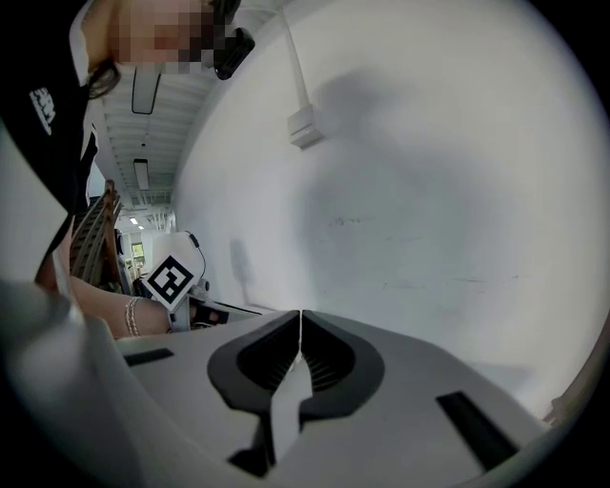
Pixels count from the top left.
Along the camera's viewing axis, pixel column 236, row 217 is 64.5 cm out.
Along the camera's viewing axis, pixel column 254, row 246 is 57.8 cm out.
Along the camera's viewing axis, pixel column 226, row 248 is 77.5 cm out.
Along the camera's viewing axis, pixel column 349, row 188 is 30.8 cm out.
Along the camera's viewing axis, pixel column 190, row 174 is 127.3 cm out.
